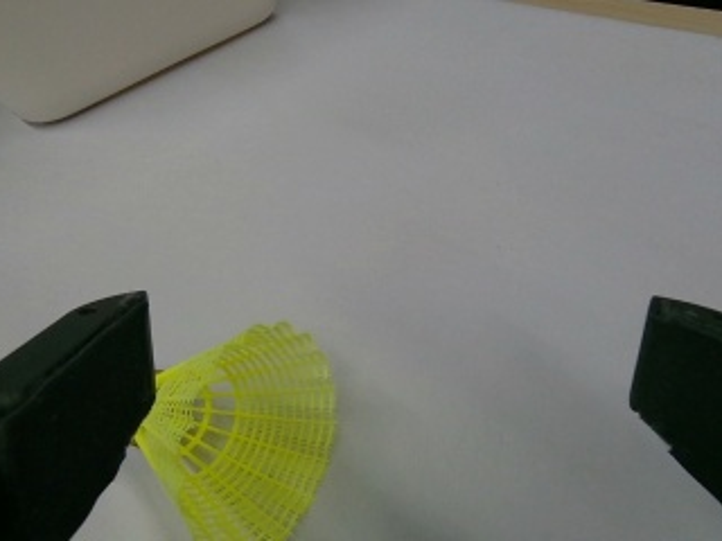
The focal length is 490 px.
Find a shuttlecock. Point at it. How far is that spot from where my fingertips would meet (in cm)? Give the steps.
Where the fingertips would meet: at (380, 308), depth ≈ 11.2 cm
Shuttlecock: at (249, 440), depth ≈ 16.9 cm
Ahead = object depth − fingertip depth = 16.9 − 11.2 = 5.7 cm
Right of the fingertips ≈ -4.1 cm
Down from the fingertips ≈ 5.0 cm
Straight-line distance = √(ahead² + right² + down²) = √(5.7² + (-4.1)² + 5.0²) = 8.6 cm
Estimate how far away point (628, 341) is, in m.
0.17
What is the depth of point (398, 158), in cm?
26.9
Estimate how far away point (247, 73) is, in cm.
37.1
